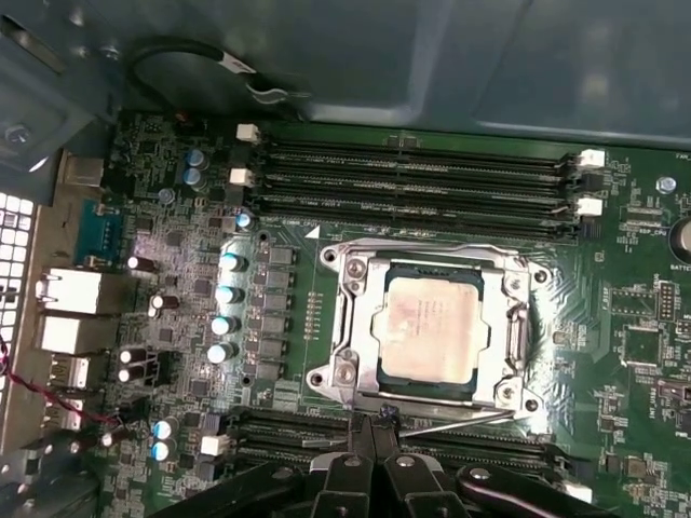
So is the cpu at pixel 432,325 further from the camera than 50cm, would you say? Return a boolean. false
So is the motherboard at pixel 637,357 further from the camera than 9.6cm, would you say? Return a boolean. true
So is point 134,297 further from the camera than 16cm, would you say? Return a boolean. true
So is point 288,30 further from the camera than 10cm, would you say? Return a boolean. true
